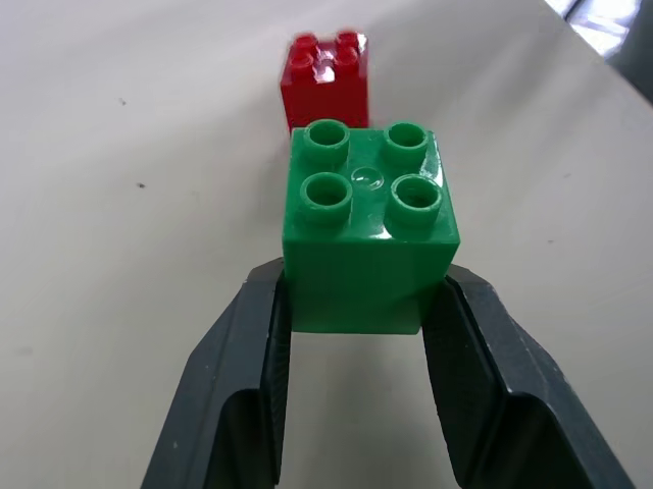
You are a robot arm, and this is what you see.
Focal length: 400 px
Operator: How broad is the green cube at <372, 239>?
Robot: 3.1 centimeters
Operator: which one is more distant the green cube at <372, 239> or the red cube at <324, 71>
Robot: the red cube
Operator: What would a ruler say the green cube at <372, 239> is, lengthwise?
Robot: 4.6 centimeters
